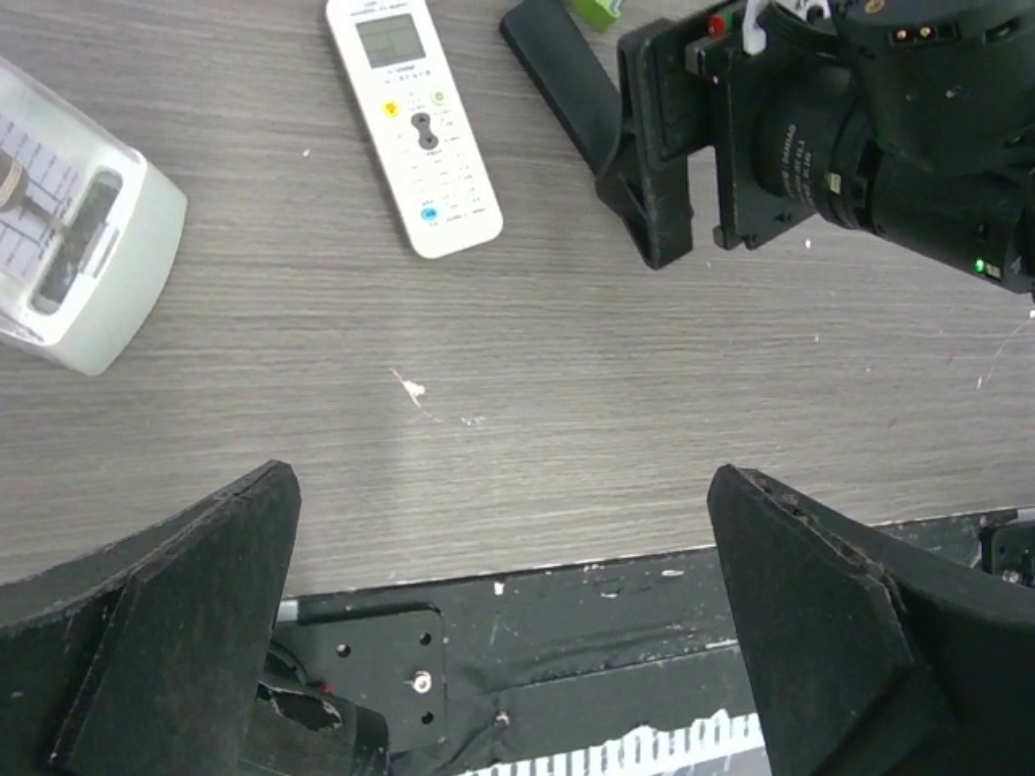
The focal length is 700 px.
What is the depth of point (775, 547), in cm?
11.3
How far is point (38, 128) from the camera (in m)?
0.20
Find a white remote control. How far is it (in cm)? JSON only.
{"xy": [408, 101], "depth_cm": 33.7}
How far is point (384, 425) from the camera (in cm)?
35.4
